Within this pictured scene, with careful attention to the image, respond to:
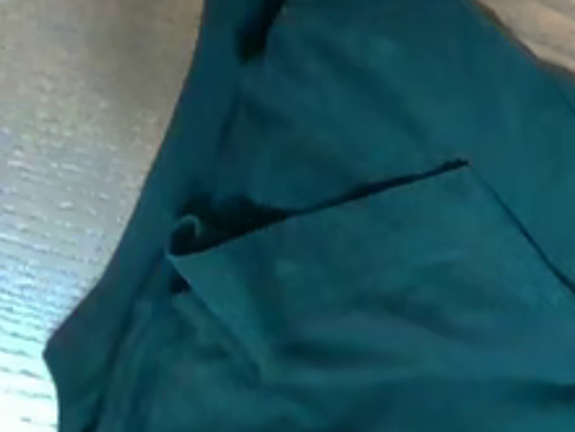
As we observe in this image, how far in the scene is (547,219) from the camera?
301 mm

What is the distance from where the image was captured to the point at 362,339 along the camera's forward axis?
0.291 m

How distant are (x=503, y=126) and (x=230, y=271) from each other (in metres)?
0.108

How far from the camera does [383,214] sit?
29.0 centimetres

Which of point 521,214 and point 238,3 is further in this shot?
point 521,214

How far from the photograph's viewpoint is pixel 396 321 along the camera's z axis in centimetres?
29.3

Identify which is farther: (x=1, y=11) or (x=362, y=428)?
(x=362, y=428)

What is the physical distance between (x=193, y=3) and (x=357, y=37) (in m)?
0.057

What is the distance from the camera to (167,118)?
0.276 metres

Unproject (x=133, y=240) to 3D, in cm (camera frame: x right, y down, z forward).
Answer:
(-5.0, 0.8, 27.6)

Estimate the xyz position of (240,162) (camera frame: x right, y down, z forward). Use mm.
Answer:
(-15, -18, 281)

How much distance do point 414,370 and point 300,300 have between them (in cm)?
4.7

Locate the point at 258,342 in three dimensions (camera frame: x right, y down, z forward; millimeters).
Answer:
(-9, 41, 285)

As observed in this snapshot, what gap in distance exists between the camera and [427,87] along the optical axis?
0.289m

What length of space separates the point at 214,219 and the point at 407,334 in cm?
7.7

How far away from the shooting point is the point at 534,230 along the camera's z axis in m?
0.300

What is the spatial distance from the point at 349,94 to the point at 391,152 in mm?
24

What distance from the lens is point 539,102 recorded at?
29.7 centimetres

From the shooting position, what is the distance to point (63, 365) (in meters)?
0.275

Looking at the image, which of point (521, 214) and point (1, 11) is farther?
point (521, 214)
